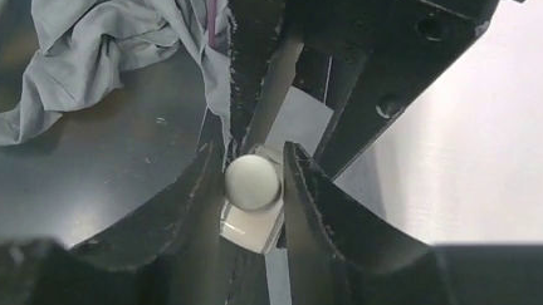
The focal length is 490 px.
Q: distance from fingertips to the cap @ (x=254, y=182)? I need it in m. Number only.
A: 0.012
